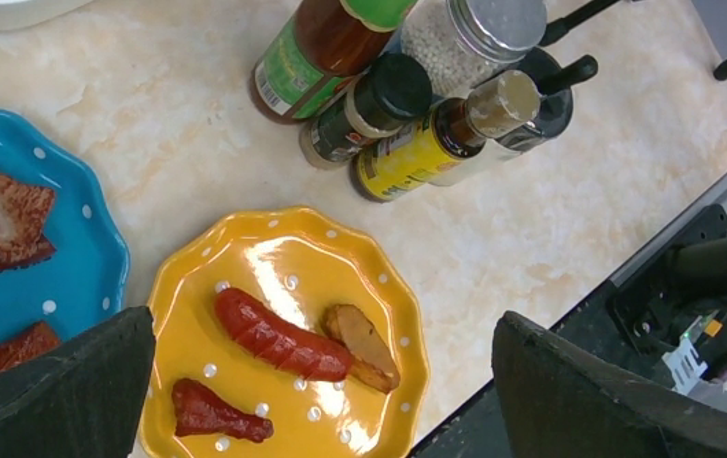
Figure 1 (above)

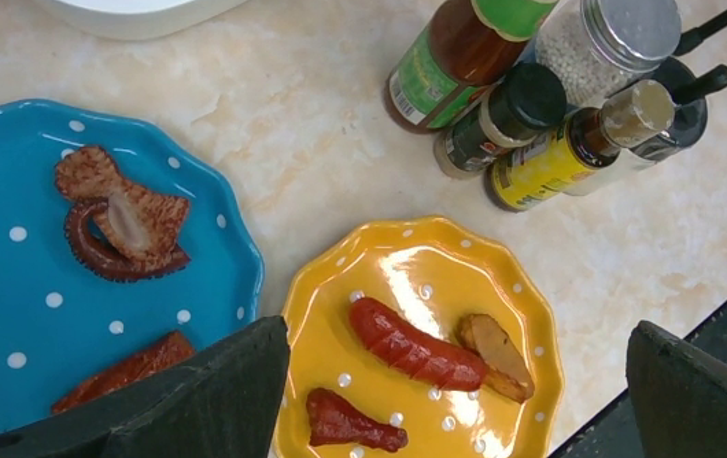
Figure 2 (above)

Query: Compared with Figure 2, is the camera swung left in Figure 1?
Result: no
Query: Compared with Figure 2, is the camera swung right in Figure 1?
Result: yes
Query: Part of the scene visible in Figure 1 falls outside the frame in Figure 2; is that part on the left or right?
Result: right
